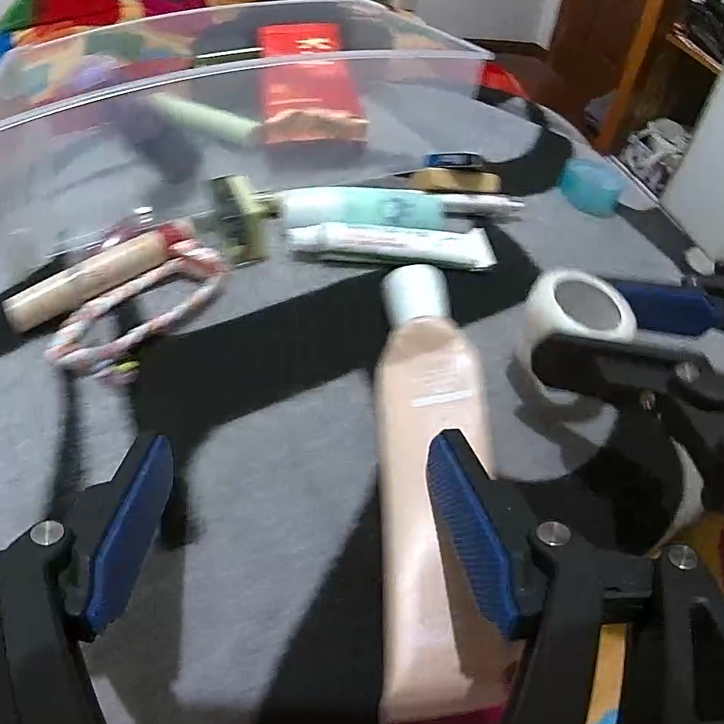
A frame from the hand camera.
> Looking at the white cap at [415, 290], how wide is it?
Maybe 23 millimetres.
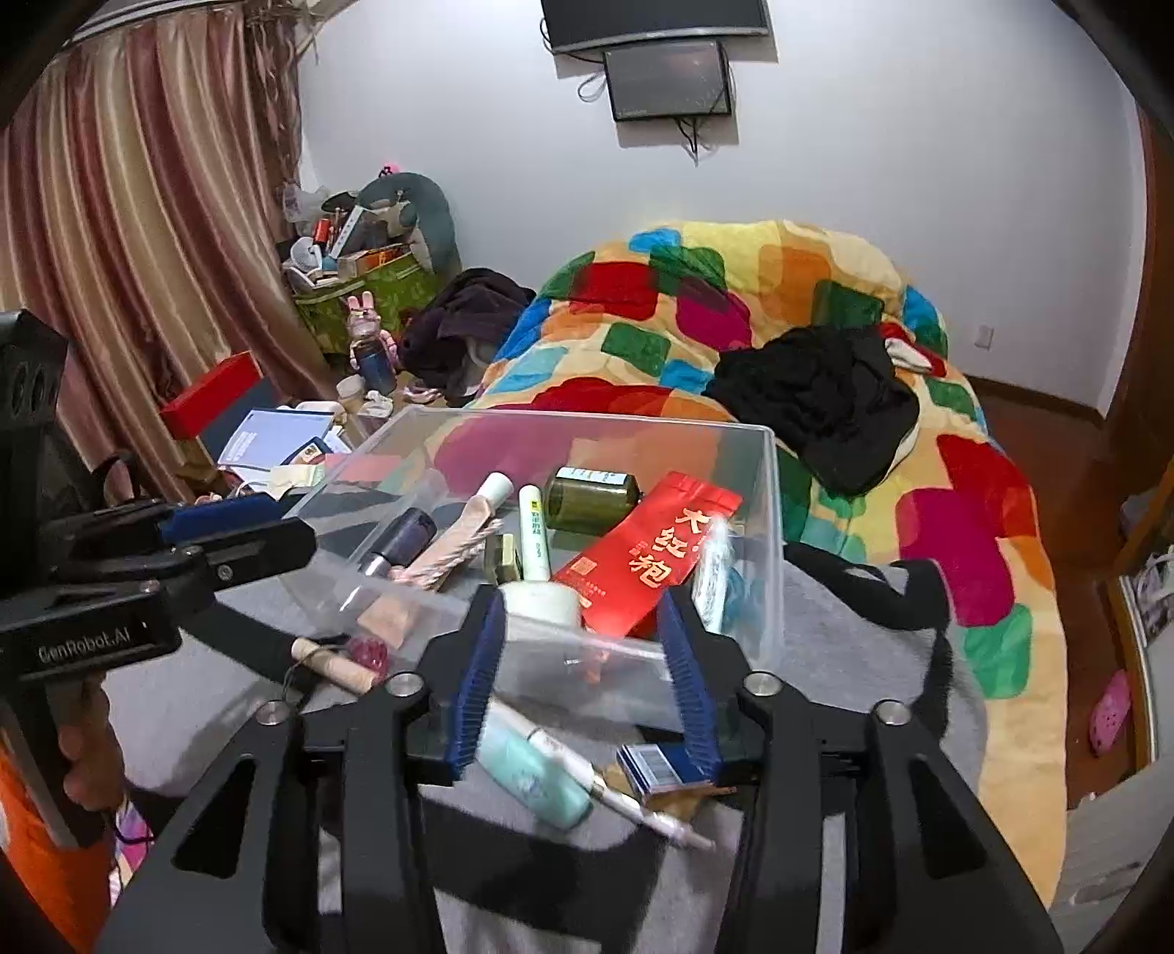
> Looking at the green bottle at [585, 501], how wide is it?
Maybe 39 millimetres.
